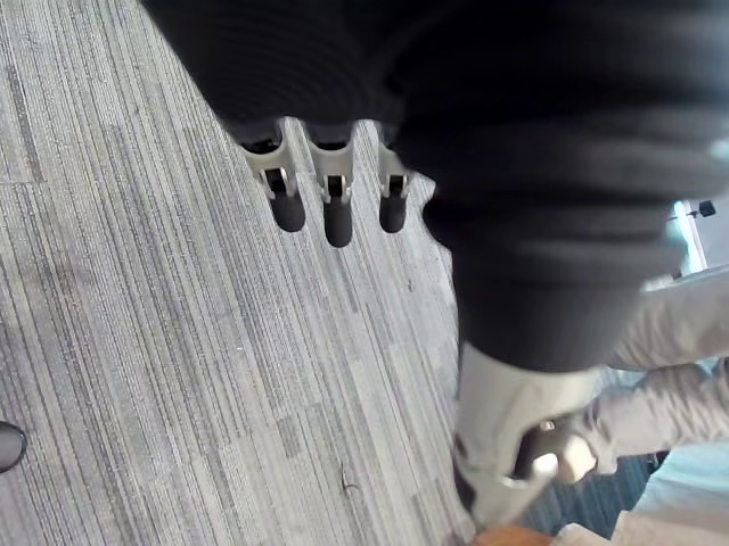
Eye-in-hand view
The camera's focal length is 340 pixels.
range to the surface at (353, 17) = 5 centimeters
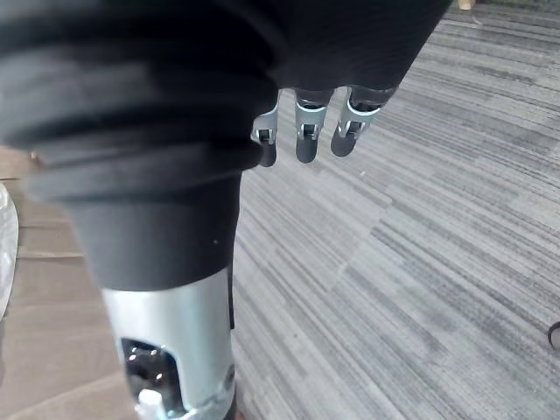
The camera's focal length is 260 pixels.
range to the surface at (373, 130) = 71 centimeters
